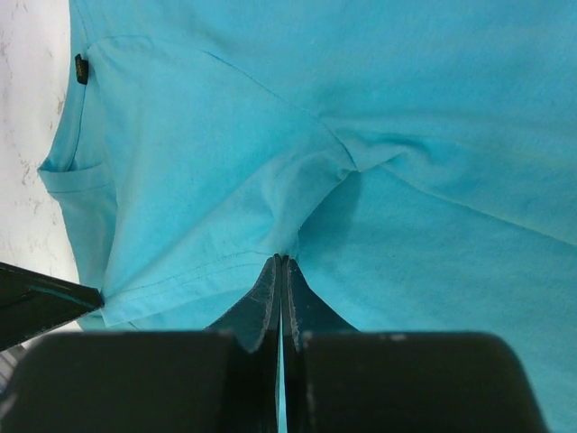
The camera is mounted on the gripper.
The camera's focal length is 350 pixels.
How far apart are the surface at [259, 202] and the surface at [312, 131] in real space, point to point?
43 millimetres.
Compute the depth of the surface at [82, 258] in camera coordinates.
288 millimetres.
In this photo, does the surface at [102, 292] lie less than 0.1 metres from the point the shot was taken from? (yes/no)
No.
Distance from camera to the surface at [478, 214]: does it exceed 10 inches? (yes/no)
No.
